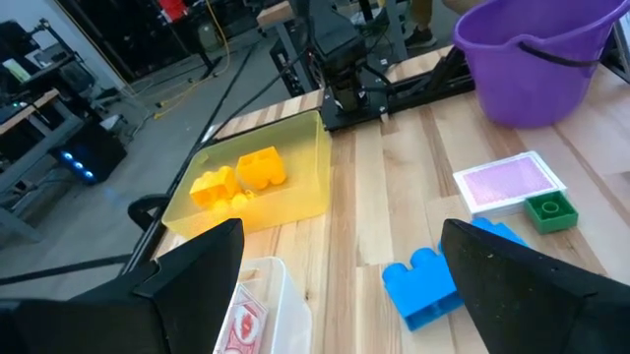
gripper to the yellow plastic building brick located at 261,166: go left or go right?
Options: left | right
left
Sideways adjustment for the yellow bin located at 293,201?
Options: left: 4.2 centimeters | right: 4.2 centimeters
left: 4.2 centimeters
How far forward until the jaws are level with the yellow bin located at 293,201?
Options: 13.8 centimeters | 43.7 centimeters | 29.8 centimeters | 20.3 centimeters
29.8 centimeters
Would a 74 centimeters advance of the TCP along its approach vector fall short of the yellow plastic building brick located at 261,166?
Options: No | Yes
No
